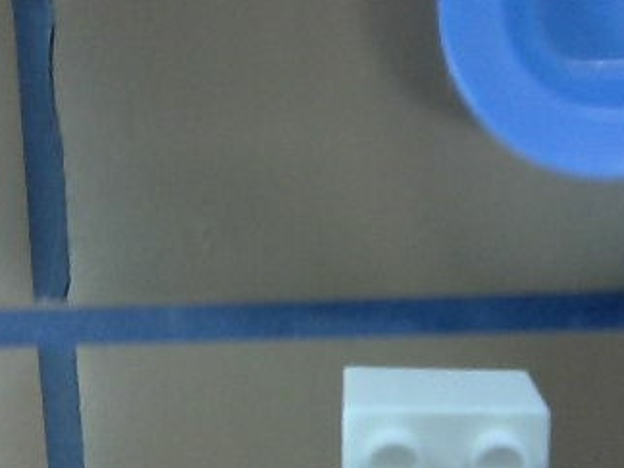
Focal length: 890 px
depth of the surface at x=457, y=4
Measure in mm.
198 millimetres
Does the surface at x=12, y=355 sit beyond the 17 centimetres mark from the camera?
yes
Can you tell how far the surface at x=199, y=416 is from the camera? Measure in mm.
254 millimetres
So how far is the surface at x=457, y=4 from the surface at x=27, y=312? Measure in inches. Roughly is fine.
6 inches
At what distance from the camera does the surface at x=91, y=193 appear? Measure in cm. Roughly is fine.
25 centimetres
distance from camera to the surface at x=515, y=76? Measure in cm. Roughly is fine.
20 centimetres
